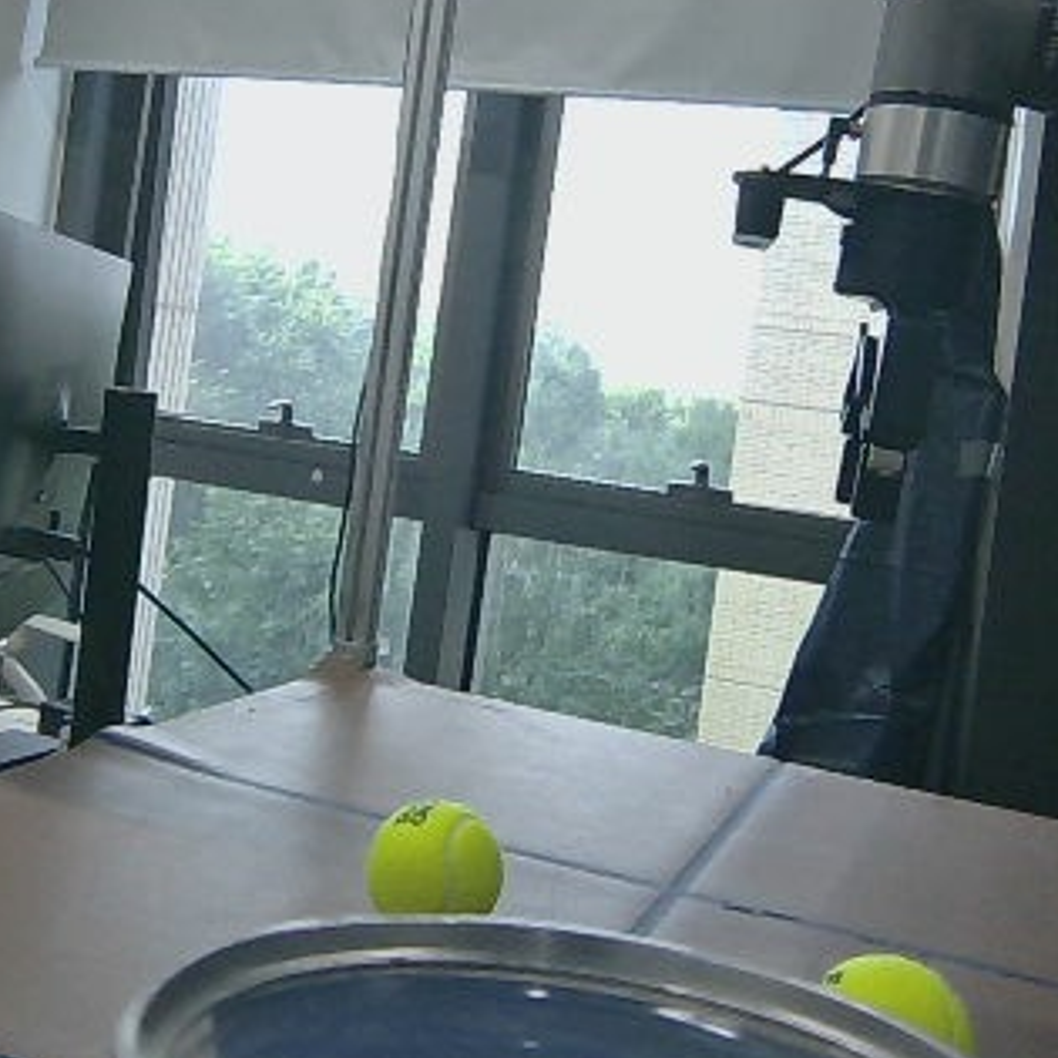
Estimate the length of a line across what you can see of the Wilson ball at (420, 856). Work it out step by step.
Real size ≈ 6.1 cm
Opposite edges: (371, 856), (498, 856)
Apparent size = 498 - 371 = 127 px
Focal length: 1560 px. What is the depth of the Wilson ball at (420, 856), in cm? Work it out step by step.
Depth = focal length * real size / apparent size = 1560 * 6.1 / 127 = 74.9 cm
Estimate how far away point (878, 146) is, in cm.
80.7
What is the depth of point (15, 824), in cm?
85.3
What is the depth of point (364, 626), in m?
1.38
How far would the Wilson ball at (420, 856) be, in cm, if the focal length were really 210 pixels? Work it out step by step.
Depth = focal length * real size / apparent size = 210 * 6.1 / 127 = 10.1 cm
